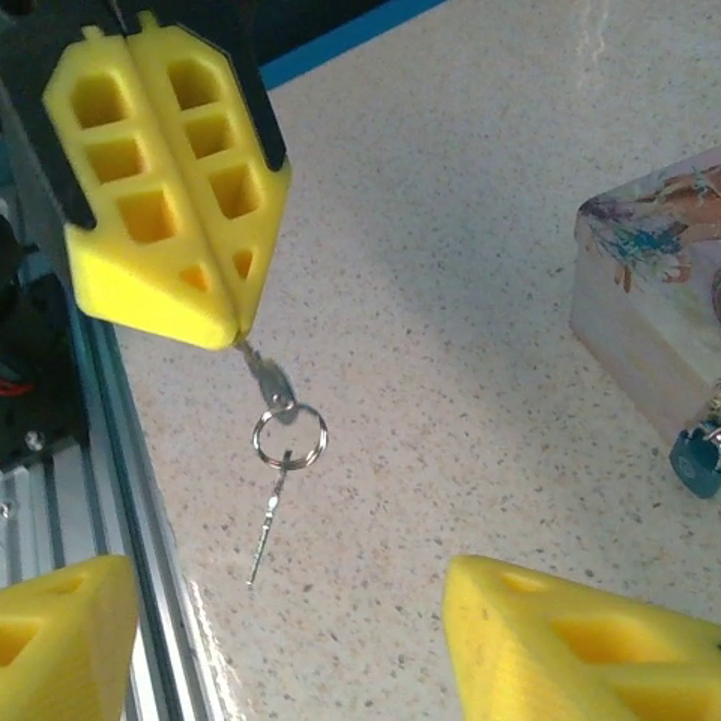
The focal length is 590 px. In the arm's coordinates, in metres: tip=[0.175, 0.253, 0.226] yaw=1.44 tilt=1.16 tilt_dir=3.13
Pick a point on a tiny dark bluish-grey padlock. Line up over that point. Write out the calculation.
Tiny dark bluish-grey padlock: at (703, 455)
Spot straight below the gripper: below the picture
Error right in the picture: about 0.140 m
Error up in the picture: about 0.097 m
Picture right, in the arm's axes = (cos(yaw), sin(yaw)) = (cos(1.44), sin(1.44)) = (0.130, 0.991)
Picture up, in the arm's axes = (-sin(yaw), cos(yaw)) = (-0.991, 0.130)
Move = error right * picture right + error up * picture up = 0.140 * (0.130, 0.991) + 0.097 * (-0.991, 0.130) = (-0.078, 0.151) m
New position = tip + move = (0.175, 0.253) + (-0.078, 0.151) = (0.097, 0.404) m
Distance to move = sqrt((-0.078)^2 + 0.151^2) = 0.170 m
Lined up already (within 0.02 m)? 0.170 >= 0.02, so no
